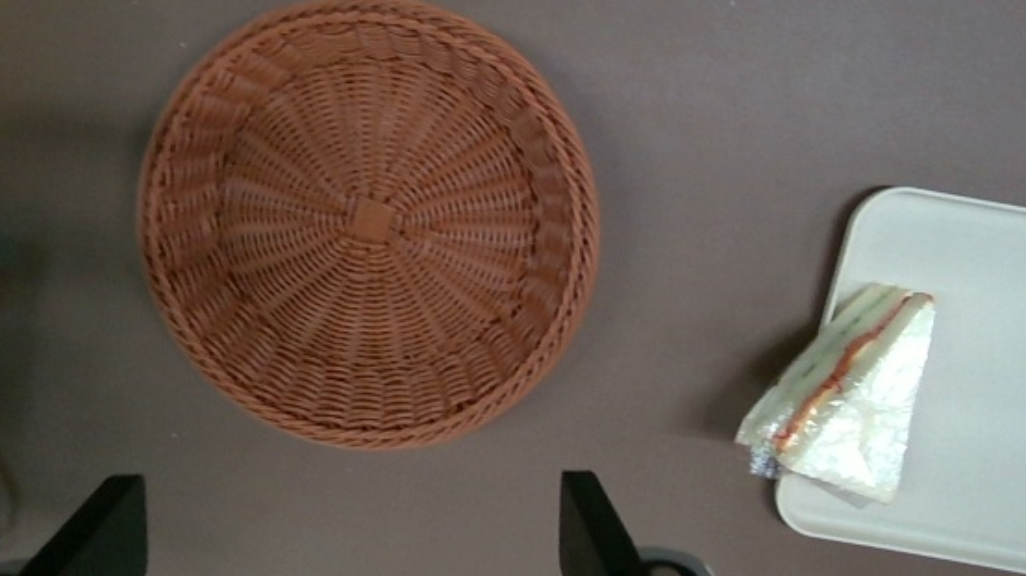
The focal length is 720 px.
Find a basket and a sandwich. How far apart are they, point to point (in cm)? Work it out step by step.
Basket: at (369, 223), depth ≈ 49.5 cm
Sandwich: at (843, 388), depth ≈ 47.8 cm
Offset in the image plane ≈ 33.7 cm
Depth offset = 49.5 − 47.8 = 1.7 cm
Distance = √(offset in the image plane² + depth offset²) = √(33.7² + 1.7²) = 33.7 cm
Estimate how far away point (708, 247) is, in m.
0.50
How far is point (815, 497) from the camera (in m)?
0.53
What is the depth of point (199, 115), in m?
0.46
